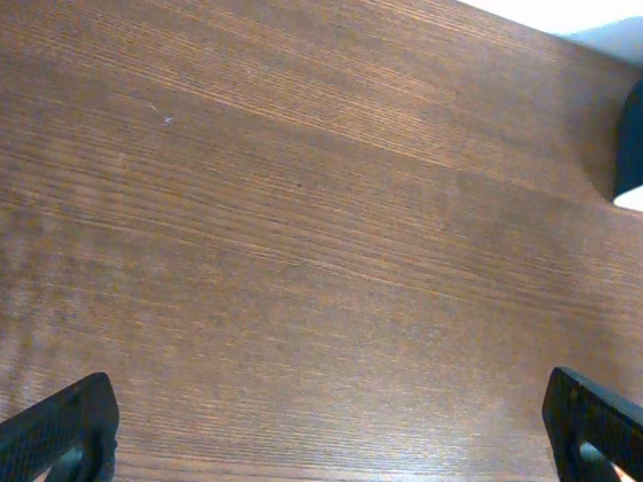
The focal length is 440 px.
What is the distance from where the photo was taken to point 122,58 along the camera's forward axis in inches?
12.25

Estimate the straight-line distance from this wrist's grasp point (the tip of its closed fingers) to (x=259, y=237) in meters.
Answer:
0.230

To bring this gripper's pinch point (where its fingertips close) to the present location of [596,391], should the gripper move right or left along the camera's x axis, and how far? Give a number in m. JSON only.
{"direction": "right", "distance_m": 0.050}

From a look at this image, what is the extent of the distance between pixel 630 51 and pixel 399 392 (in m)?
0.370

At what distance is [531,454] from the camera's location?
1.129 ft

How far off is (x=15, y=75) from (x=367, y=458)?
0.363 m

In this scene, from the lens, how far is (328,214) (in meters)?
0.330

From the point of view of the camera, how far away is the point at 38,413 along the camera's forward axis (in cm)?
7.4

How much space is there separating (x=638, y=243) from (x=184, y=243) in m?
0.393

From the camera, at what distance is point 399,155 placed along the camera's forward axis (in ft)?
1.137

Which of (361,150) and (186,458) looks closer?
(186,458)

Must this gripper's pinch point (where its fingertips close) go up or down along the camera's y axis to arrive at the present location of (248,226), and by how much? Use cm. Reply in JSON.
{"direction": "up", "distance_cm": 4.4}

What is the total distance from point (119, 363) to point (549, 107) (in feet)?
1.321

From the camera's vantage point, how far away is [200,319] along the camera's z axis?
0.304 meters

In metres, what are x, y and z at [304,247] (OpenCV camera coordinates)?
(-0.012, 0.004, 0.324)

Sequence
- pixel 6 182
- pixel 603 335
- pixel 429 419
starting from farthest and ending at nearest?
pixel 603 335
pixel 429 419
pixel 6 182

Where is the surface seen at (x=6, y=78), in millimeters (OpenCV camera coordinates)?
(-211, -109, 294)

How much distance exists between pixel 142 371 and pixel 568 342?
336mm

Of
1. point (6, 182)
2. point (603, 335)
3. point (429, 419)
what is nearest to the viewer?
point (6, 182)

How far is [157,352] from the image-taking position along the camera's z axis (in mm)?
296

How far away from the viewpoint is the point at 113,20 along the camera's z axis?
31.2 cm

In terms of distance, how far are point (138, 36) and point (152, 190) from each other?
0.113 meters

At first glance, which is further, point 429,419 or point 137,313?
point 429,419

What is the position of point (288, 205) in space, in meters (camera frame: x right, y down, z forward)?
(-0.024, -0.026, 0.325)

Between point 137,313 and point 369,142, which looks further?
point 369,142

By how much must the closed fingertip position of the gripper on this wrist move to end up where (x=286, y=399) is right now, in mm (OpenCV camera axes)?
(-27, 79, 215)

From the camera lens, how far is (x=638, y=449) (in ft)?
0.218
